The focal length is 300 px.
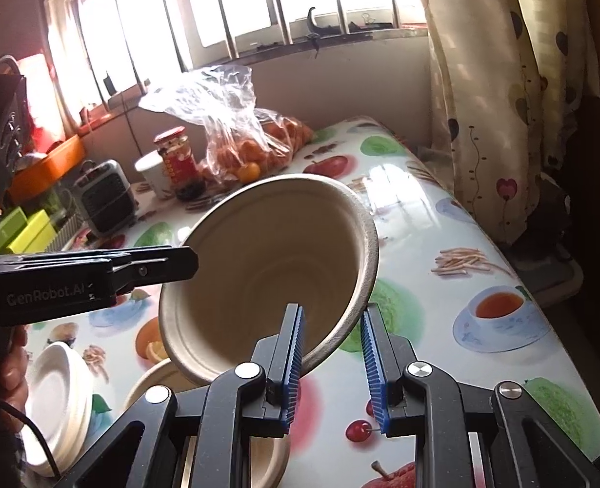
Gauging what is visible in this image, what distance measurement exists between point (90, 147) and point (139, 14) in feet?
1.37

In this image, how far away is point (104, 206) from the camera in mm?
498

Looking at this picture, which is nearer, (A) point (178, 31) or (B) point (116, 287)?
(B) point (116, 287)

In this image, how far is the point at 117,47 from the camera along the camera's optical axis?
585mm

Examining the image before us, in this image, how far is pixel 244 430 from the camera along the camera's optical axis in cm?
6.7

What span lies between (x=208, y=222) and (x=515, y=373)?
0.25 metres

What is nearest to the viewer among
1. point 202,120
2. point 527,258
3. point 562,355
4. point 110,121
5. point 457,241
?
point 562,355

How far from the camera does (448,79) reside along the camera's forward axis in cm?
42.7

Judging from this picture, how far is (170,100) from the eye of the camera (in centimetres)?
52.2

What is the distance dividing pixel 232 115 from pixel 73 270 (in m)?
0.53

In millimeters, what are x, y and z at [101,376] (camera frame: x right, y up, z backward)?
(-233, -152, -268)

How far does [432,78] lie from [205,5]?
2.060 ft

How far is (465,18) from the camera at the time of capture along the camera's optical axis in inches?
13.37

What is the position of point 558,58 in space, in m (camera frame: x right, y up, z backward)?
(0.626, 0.461, -0.421)

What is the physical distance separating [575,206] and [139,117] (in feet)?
4.17

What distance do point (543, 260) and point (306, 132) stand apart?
0.66 meters

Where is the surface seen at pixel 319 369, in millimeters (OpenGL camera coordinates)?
(15, -104, -232)

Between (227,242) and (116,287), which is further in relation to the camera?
(227,242)

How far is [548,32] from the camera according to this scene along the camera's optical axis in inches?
15.82

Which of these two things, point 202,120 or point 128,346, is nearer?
point 128,346

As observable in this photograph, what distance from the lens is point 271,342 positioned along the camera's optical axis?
0.10m

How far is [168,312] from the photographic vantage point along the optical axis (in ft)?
0.52

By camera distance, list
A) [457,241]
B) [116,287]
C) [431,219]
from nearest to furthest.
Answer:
[116,287], [457,241], [431,219]
